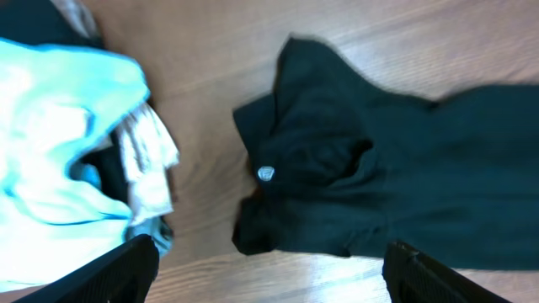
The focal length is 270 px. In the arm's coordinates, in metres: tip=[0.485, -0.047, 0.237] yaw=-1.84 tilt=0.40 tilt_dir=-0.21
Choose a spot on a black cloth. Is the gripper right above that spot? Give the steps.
Black cloth: at (408, 168)
Going straight down, the gripper lands at: (274, 171)
Gap right in the picture ≈ 0.158 m
Gap up in the picture ≈ 0.004 m
Picture right, in the arm's axes = (cos(yaw), sin(yaw)) = (cos(-1.84), sin(-1.84)) = (-0.266, -0.964)
Picture up, in the arm's axes = (-sin(yaw), cos(yaw)) = (0.964, -0.266)
Move = gap right × picture right + gap up × picture up = 0.158 × (-0.266, -0.964) + 0.004 × (0.964, -0.266) = (-0.038, -0.153) m
Target = tip + move = (0.485, -0.047) + (-0.038, -0.153) = (0.447, -0.200) m
Length of the move = √((-0.038)² + (-0.153)²) = 0.158 m
Lined up (within 0.02 m)? 0.158 ≥ 0.02, so no
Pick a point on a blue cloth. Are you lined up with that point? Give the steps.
Blue cloth: at (72, 87)
Going straight down, the gripper lands at: (274, 171)
Gap right in the picture ≈ -0.169 m
Gap up in the picture ≈ 0.078 m
Picture right, in the arm's axes = (cos(yaw), sin(yaw)) = (cos(-1.84), sin(-1.84)) = (-0.266, -0.964)
Picture up, in the arm's axes = (-sin(yaw), cos(yaw)) = (0.964, -0.266)
Move = gap right × picture right + gap up × picture up = -0.169 × (-0.266, -0.964) + 0.078 × (0.964, -0.266) = (0.120, 0.142) m
Target = tip + move = (0.485, -0.047) + (0.120, 0.142) = (0.605, 0.095) m
Length of the move = √(0.120² + 0.142²) = 0.186 m
Lined up (within 0.02 m)? 0.186 ≥ 0.02, so no
